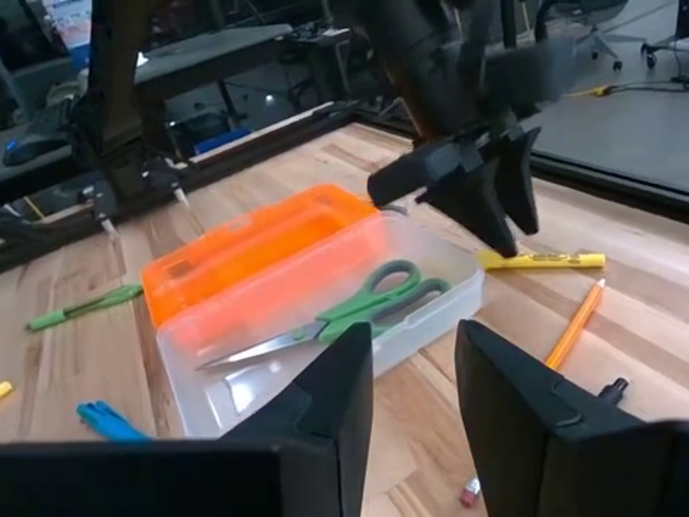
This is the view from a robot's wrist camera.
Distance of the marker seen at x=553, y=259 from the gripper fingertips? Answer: 0.282 meters
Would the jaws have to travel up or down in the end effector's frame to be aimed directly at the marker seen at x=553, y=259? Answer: down
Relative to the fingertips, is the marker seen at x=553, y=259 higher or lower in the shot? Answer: higher
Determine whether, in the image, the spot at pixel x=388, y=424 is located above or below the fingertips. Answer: below
